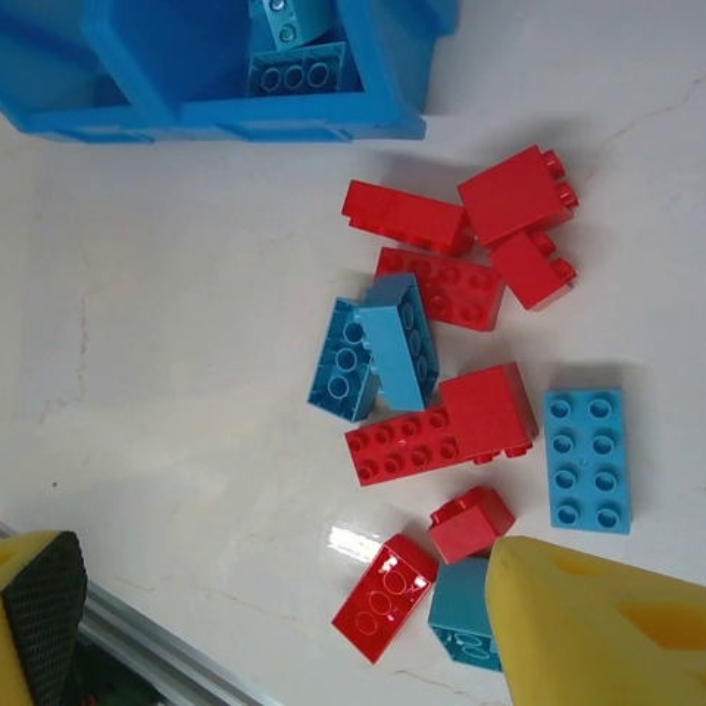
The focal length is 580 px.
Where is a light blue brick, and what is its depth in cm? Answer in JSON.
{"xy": [390, 315], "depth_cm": 26.6}
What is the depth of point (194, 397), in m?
0.413
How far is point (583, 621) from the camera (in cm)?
6.5
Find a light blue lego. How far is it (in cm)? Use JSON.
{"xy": [587, 459], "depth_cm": 25.7}
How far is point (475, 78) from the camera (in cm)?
29.6
